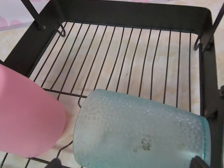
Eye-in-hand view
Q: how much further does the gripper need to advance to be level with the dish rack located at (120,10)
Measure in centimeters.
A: ~23.7 centimeters
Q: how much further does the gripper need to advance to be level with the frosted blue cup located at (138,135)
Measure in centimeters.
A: ~3.5 centimeters
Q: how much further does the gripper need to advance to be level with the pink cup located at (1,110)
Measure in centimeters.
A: ~4.4 centimeters
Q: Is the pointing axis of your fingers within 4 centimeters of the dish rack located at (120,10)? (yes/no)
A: no
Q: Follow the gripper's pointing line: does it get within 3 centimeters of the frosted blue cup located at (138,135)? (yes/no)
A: yes
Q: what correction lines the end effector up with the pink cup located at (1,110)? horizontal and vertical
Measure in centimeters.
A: 10.2 centimeters to the left, then 0.8 centimeters up
